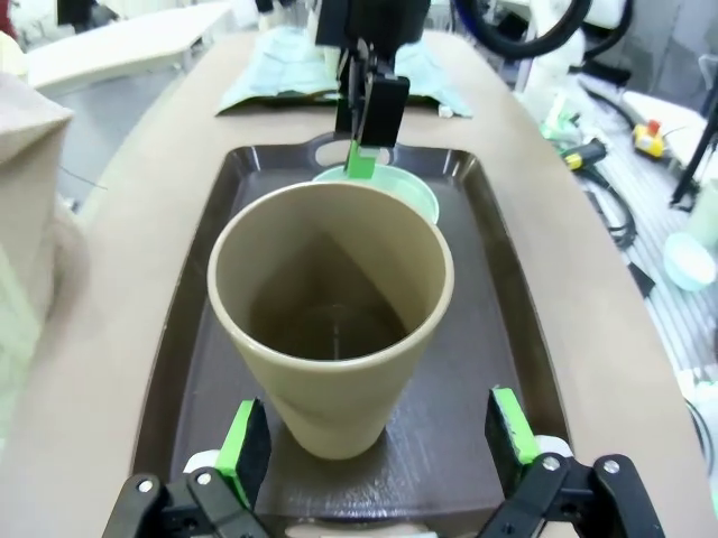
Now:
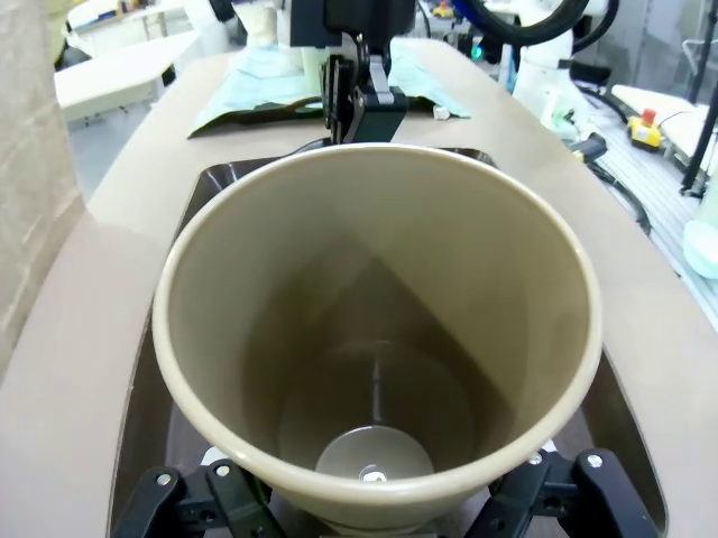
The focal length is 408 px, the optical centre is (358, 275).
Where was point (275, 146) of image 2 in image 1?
[294, 130]
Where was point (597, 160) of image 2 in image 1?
[596, 164]
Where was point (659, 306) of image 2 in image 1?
[611, 306]
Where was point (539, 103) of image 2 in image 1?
[546, 104]
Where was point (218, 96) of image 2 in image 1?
[244, 78]
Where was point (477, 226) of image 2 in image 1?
[411, 236]
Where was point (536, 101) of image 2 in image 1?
[544, 102]
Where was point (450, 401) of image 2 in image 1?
hidden
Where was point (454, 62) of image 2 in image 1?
[468, 58]
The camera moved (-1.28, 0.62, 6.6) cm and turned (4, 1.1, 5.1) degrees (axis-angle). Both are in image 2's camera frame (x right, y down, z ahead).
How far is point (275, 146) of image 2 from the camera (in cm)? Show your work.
Match in image 1: (294, 130)
Lens distortion: too large to triangulate
Depth by eye ≈ 45.7 cm
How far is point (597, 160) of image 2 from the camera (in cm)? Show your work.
Match in image 1: (596, 164)
Lens distortion: too large to triangulate
Depth by eye ≈ 73.6 cm
